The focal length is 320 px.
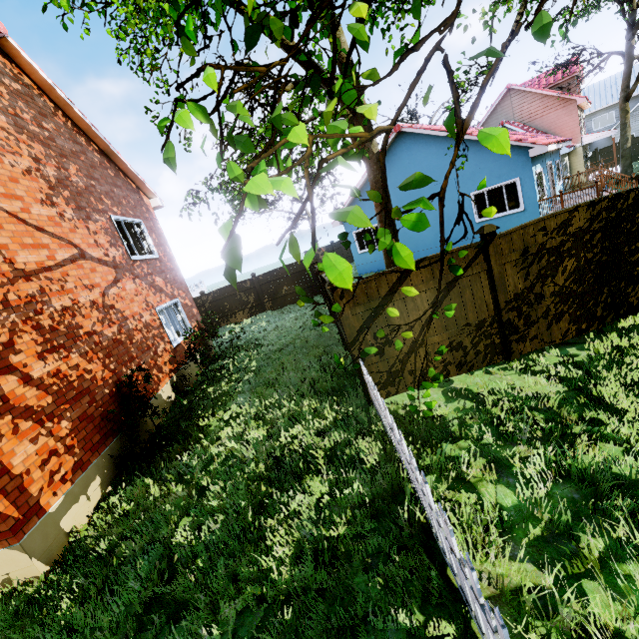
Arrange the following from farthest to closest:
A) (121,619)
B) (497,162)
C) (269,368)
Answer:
(497,162) > (269,368) > (121,619)

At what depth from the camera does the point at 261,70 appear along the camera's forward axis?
160 cm

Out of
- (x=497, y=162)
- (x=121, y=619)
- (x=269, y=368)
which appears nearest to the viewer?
(x=121, y=619)

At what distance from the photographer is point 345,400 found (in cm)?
666

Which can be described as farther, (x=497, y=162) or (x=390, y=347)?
(x=497, y=162)

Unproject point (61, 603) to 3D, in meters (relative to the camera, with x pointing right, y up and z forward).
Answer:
(-3.17, -3.49, 3.93)

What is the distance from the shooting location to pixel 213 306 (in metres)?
18.5

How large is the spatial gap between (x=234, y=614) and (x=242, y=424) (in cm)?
375

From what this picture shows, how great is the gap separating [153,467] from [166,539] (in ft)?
8.68

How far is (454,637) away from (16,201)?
9.44 metres

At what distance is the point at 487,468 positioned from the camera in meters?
3.82

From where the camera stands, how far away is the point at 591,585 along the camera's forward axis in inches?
103

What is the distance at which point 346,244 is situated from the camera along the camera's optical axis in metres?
2.60

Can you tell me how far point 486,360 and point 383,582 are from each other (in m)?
4.36

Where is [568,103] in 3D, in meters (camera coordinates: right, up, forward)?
(19.00, 16.49, 24.38)

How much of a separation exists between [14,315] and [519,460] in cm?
808

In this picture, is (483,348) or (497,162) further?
(497,162)

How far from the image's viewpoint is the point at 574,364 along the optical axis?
5.58 m

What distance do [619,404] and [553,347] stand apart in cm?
202

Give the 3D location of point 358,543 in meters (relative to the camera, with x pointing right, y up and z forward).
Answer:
(0.43, -2.46, 3.51)

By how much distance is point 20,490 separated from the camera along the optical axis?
466cm

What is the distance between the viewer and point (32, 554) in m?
4.54

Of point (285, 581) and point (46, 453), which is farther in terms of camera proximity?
point (46, 453)
